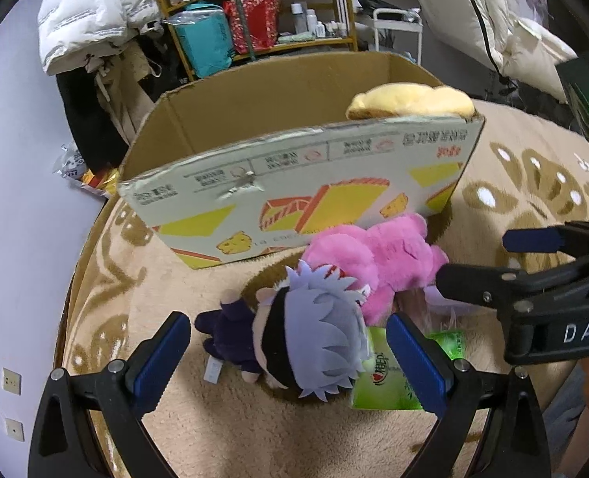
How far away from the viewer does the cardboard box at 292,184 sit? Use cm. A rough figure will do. 14 cm
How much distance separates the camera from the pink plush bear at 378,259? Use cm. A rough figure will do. 15 cm
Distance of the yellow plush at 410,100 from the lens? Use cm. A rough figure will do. 13 cm
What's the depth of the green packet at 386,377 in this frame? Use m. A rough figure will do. 0.12 m
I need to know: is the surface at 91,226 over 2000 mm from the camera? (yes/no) no
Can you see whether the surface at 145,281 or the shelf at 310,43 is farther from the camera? the shelf at 310,43
